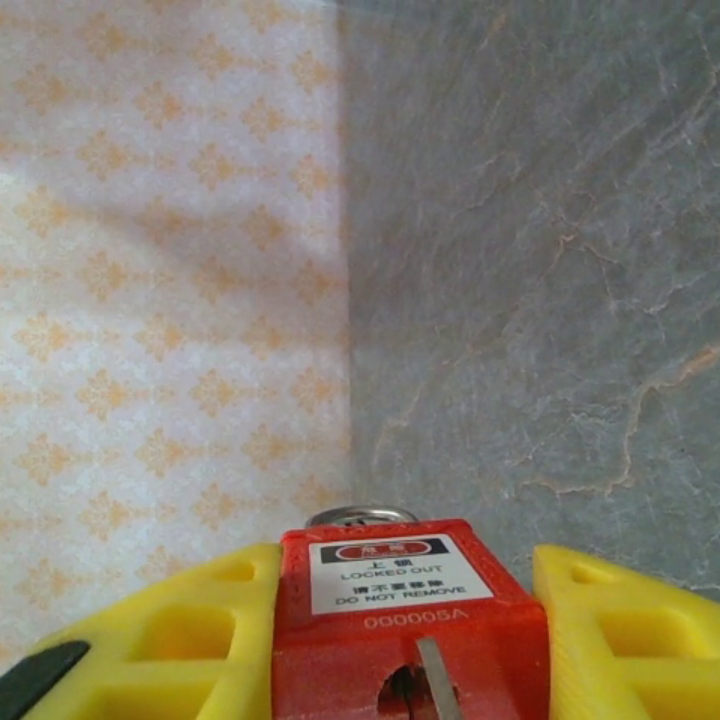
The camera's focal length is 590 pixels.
Straight-line distance, gripper fingertips to the metal key blade at [435, 681] (cm)? Number only. 2.3
Tell me how far the end effector's fingertips are from the red padlock at [405, 615]. [cm] Number only. 1.7
